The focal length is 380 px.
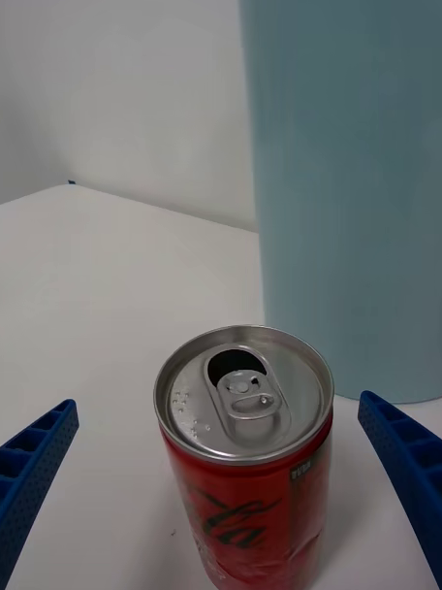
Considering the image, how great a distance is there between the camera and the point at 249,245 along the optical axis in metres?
0.41

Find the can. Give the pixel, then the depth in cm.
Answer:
[244, 450], 9.3 cm

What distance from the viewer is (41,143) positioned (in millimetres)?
721

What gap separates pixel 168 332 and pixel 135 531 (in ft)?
0.48

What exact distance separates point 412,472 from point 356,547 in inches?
3.28

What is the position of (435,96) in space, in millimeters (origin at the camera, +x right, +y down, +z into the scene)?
(73, -68, 130)

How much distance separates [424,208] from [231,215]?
0.32 m

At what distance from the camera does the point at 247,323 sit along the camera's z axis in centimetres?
29.7

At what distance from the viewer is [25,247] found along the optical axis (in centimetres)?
47.0

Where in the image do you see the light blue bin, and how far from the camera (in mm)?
[355,180], 157 mm

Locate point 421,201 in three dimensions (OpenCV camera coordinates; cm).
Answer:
(8.0, -3.7, 15.3)

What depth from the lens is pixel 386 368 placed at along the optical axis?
0.674 ft

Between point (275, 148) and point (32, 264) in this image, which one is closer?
point (275, 148)

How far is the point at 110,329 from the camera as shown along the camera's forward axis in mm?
310

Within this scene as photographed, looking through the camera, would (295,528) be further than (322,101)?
No

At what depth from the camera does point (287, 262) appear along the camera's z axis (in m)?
0.21

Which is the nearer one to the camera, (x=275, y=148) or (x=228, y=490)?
(x=228, y=490)

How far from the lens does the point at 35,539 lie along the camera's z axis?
177mm

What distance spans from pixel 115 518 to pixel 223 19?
15.77 inches
